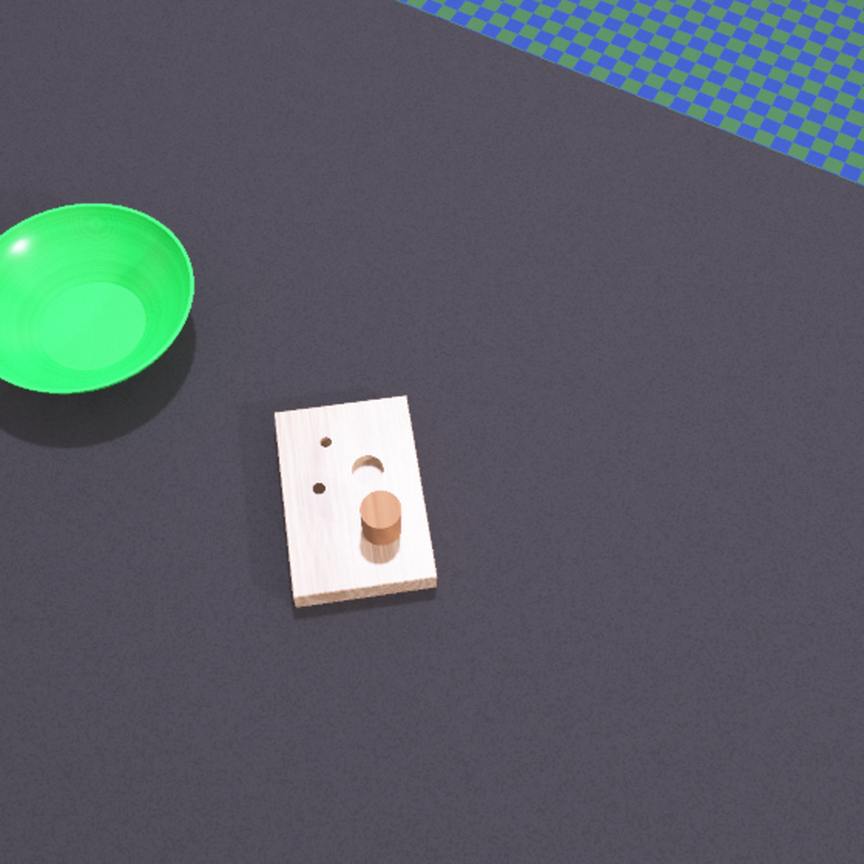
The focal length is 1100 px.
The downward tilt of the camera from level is 62°.
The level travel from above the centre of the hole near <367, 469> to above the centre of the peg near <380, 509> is 1 in.
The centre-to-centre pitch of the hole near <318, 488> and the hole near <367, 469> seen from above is 1 in.
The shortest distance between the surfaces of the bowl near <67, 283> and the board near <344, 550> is 2 in.
